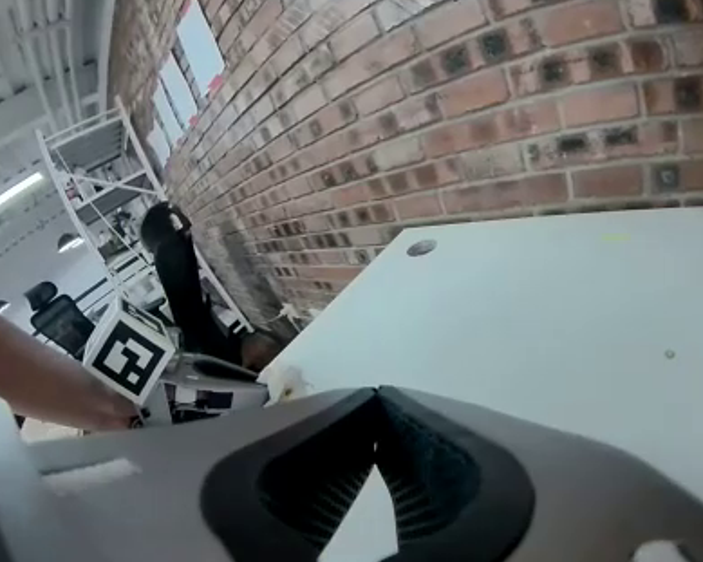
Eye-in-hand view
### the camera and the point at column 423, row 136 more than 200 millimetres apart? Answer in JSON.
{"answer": true}

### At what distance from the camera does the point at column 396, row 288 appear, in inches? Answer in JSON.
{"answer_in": 16.5}

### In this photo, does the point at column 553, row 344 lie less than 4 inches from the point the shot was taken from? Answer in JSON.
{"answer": false}

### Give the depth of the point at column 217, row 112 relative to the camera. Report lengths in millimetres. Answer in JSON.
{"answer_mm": 799}

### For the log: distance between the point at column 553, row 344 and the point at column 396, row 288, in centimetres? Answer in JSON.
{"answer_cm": 24.1}

